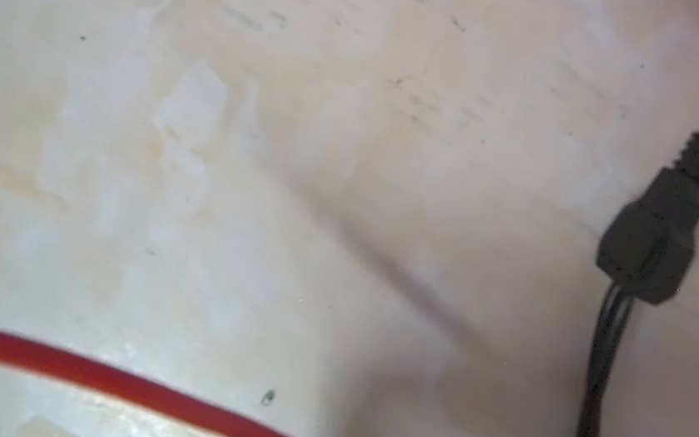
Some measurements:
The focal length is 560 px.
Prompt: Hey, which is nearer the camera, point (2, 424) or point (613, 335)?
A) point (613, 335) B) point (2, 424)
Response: A

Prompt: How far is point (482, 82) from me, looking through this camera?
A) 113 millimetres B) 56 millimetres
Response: A

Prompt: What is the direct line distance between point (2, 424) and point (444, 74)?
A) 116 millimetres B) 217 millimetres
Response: A

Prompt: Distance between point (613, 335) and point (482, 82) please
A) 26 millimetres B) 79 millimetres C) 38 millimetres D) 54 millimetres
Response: D

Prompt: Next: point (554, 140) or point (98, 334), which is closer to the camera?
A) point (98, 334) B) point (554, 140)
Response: B

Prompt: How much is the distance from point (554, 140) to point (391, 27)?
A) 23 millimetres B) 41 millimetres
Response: B

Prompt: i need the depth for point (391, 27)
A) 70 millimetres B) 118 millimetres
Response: B

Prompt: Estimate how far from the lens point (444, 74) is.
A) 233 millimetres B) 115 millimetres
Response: B

